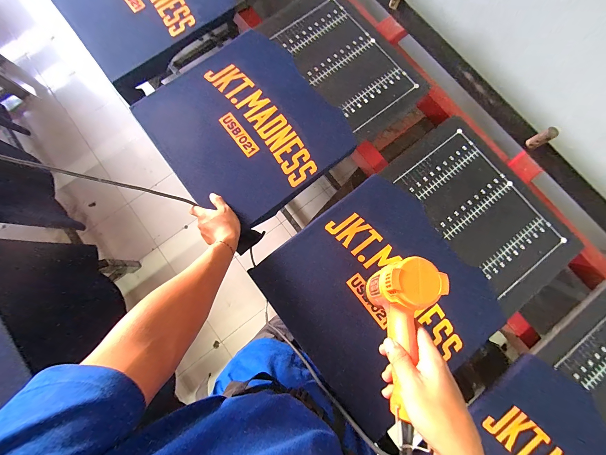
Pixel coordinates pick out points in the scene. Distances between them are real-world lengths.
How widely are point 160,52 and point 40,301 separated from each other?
868 millimetres

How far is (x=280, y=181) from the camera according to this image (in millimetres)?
575

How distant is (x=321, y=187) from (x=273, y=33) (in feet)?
3.044

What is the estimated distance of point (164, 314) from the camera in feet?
1.032

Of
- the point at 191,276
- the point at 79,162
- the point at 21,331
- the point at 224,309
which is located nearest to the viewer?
the point at 191,276

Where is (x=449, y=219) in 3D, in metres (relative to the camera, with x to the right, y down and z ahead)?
(0.318, -0.017, 0.561)

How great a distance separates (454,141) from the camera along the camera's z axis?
0.596 m

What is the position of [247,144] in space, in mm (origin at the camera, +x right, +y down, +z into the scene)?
(-126, -190, 590)

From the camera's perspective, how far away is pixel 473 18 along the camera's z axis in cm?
65.7

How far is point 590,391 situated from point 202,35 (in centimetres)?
118.3

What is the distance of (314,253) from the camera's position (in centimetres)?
55.3

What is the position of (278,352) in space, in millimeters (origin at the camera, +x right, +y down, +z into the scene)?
(-49, 257, 529)

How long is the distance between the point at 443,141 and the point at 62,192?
6.856ft

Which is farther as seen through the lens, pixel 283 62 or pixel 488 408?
pixel 283 62

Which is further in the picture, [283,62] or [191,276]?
[283,62]

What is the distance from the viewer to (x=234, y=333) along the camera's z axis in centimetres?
136.8

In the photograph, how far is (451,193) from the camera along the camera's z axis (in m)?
0.573

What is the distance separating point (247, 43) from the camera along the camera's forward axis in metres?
0.642

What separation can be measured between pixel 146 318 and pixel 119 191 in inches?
60.74

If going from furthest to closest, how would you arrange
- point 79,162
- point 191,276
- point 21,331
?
point 79,162
point 21,331
point 191,276

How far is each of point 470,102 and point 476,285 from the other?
0.536 m

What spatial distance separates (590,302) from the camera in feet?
1.763

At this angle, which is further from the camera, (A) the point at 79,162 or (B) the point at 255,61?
(A) the point at 79,162
